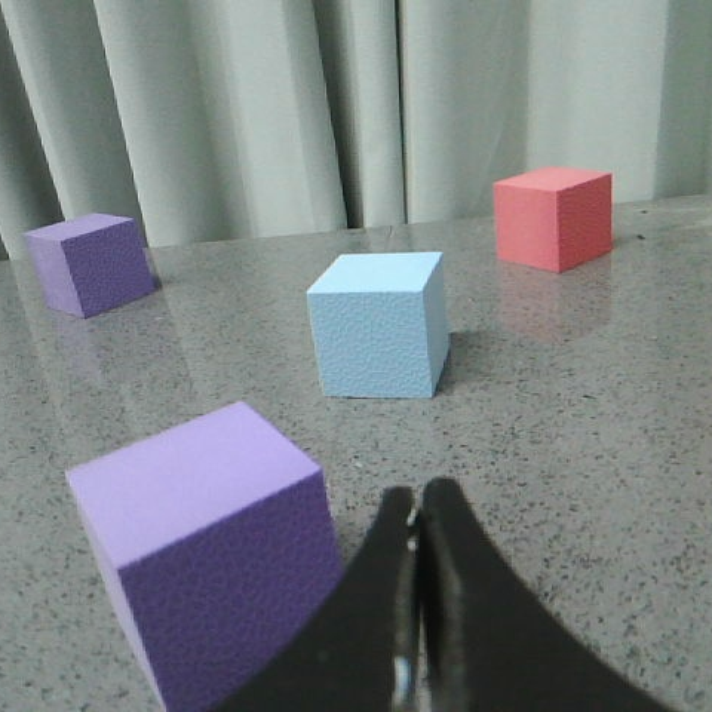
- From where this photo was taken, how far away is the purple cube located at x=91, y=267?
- 21 inches.
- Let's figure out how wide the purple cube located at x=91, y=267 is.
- 3 inches.
